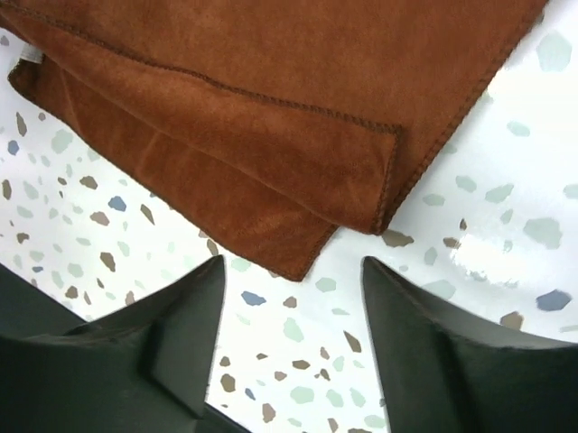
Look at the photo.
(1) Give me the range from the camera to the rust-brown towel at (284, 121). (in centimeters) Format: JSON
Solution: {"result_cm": 20.8}
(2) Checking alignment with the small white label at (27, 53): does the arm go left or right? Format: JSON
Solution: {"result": "left"}
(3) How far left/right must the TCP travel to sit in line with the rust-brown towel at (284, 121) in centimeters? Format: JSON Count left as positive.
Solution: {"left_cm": 0.6}
